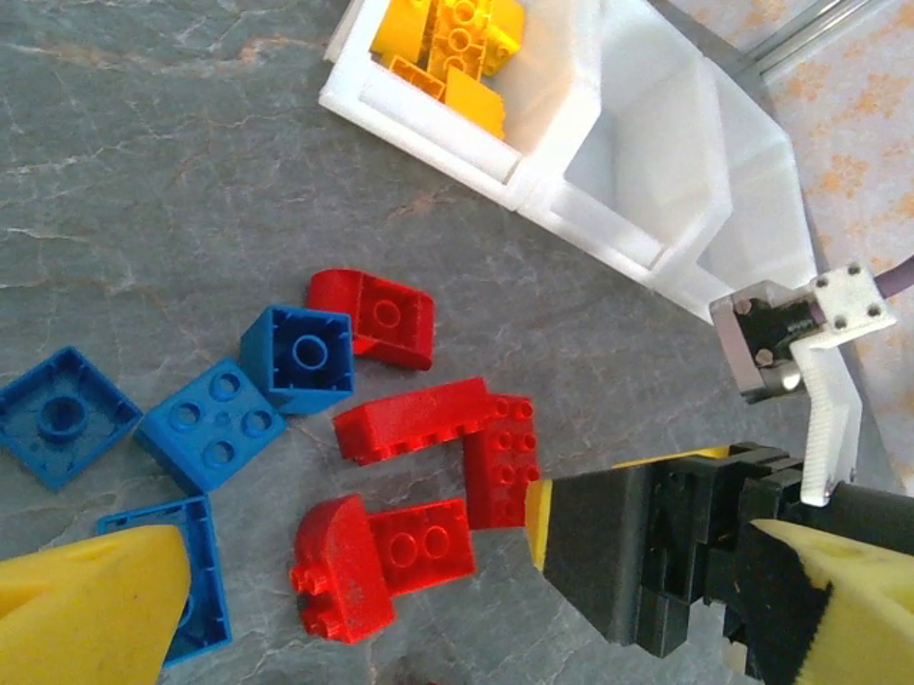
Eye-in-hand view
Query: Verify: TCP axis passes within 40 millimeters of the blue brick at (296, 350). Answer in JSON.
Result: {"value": false}
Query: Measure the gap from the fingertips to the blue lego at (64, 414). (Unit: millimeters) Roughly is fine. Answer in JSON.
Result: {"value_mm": 149}
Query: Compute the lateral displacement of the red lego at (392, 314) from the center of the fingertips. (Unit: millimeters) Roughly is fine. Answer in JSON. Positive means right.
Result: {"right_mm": -30}
